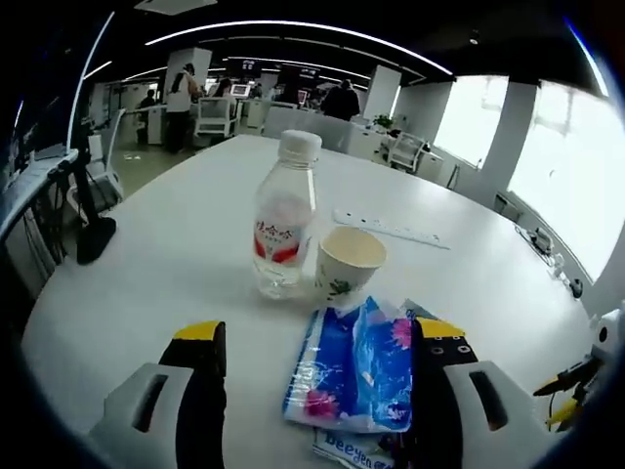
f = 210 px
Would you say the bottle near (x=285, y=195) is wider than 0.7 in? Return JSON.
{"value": true}
